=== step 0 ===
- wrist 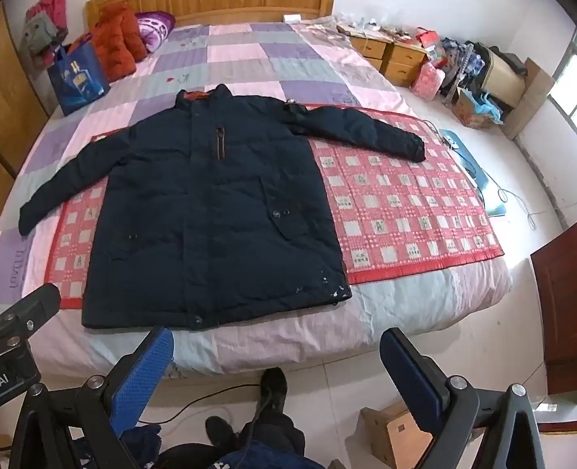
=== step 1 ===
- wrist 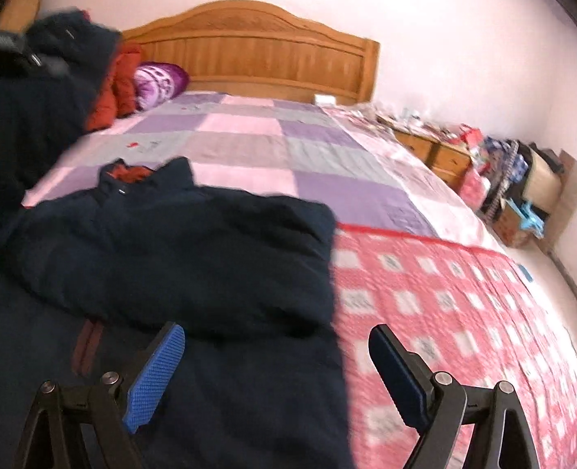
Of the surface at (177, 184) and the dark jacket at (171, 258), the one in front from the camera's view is the dark jacket at (171, 258).
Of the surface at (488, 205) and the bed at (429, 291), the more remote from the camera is the surface at (488, 205).
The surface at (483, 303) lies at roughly 33.4cm from the camera.
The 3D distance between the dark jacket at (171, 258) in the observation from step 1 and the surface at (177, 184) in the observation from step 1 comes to 20.2cm.
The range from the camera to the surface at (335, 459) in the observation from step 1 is 13.1cm.
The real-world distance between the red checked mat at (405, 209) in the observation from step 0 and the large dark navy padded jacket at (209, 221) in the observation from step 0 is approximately 52.1cm.
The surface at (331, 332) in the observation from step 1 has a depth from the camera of 22.6cm.
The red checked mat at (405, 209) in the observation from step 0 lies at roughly 65.8cm from the camera.
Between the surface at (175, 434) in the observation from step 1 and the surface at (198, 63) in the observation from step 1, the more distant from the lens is the surface at (198, 63) in the observation from step 1.
